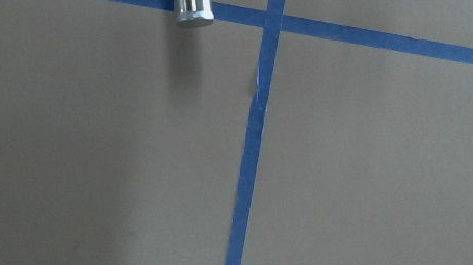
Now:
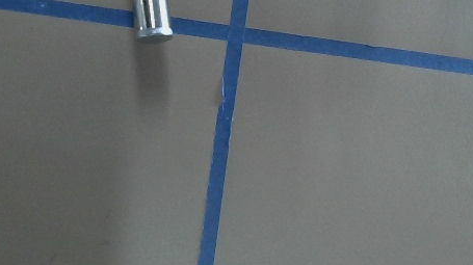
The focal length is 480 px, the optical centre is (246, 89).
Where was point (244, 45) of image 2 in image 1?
[281, 32]
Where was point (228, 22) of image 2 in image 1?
[265, 8]
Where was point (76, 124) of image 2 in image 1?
[104, 109]
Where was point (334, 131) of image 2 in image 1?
[371, 126]
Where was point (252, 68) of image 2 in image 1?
[288, 57]
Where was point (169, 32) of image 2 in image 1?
[211, 16]
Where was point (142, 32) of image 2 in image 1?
[183, 16]
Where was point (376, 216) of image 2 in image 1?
[411, 216]
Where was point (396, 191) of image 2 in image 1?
[433, 190]
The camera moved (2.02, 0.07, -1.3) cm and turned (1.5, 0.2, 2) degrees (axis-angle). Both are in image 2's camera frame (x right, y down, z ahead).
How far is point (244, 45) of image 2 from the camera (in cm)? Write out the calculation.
Same point in image 1: (281, 32)
Lens distortion: small
Without the rotation = (281, 32) rotated by (-1.5, -0.2, -2) degrees = (277, 44)
Disparity in x = 277 - 244 = 33 px
Pixels from centre = 277 - 246 = 31 px
Depth = (focal length * move right - pixels from centre * move ahead) / disparity = (480 * 2.02 - 31 * (-1.3)) / 33 = (969.6 - (-40.3)) / 33 = 1009.9 / 33 = 30.6 cm
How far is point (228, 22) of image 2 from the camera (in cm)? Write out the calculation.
Same point in image 1: (265, 8)
Lens distortion: small
Without the rotation = (265, 8) rotated by (-1.5, -0.2, -2) degrees = (261, 20)
Disparity in x = 261 - 228 = 33 px
Pixels from centre = 261 - 246 = 15 px
Depth = (focal length * move right - pixels from centre * move ahead) / disparity = (480 * 2.02 - 15 * (-1.3)) / 33 = (969.6 - (-19.5)) / 33 = 989.1 / 33 = 30.0 cm
